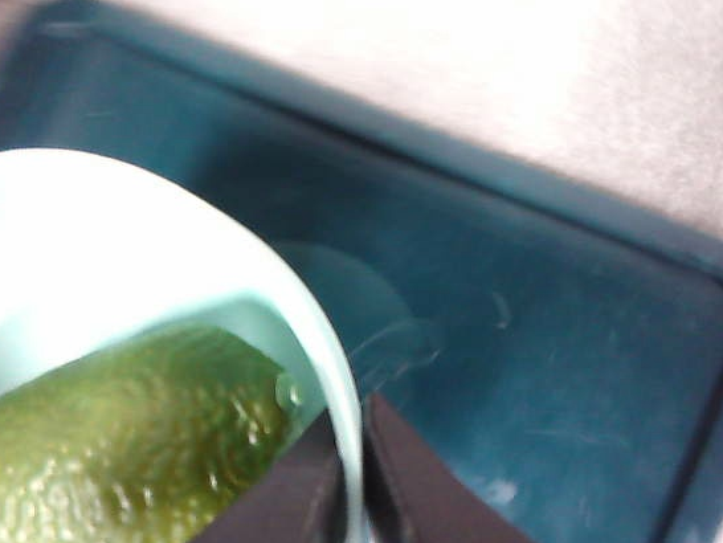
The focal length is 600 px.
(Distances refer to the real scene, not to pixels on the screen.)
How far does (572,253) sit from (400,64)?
8.0 centimetres

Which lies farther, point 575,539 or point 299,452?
point 575,539

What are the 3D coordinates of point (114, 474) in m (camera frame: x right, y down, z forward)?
(-0.046, 0.038, 0.111)

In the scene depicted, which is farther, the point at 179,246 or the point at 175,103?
the point at 175,103

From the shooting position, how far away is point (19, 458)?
0.372 feet

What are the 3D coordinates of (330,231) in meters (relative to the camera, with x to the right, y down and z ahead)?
(-0.010, -0.013, 0.190)

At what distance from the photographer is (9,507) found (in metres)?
0.111

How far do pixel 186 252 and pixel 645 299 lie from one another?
0.129m

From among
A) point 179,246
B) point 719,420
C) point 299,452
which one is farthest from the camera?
point 719,420

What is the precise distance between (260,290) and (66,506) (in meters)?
0.055

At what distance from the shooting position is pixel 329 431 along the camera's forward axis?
0.338 feet

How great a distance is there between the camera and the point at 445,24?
0.191 metres

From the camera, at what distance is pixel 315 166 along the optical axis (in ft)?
0.629

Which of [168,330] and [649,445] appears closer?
[168,330]

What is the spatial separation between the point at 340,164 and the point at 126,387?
0.330 ft

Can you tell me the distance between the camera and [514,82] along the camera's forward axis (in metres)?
0.186

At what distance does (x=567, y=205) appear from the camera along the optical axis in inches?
7.04

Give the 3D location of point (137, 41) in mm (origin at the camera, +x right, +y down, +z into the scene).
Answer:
(-76, -78, 202)

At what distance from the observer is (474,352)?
0.181 m

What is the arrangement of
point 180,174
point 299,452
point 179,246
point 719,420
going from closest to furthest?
1. point 299,452
2. point 179,246
3. point 719,420
4. point 180,174

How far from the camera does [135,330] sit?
0.479 feet

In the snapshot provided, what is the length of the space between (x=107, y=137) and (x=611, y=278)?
0.168 m
